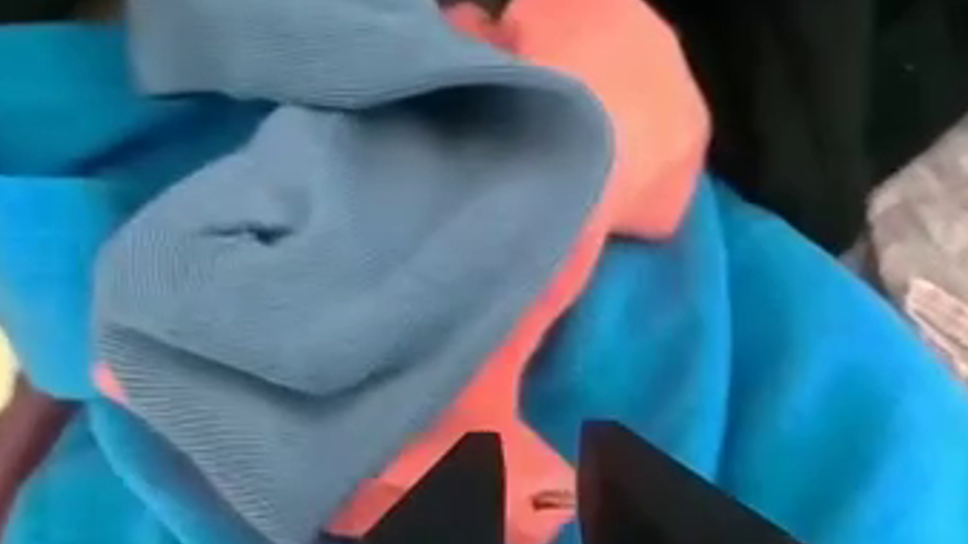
How far do I shift left or right to line up with the pink cloth at (579,24)? right 0.012m
Vertically, in the gripper's view, how far is the pink cloth at (579,24) from the jaws' center line? up 0.048m
Approach-axis distance from fingertips to the pink cloth at (579,24), please. around 0.077m
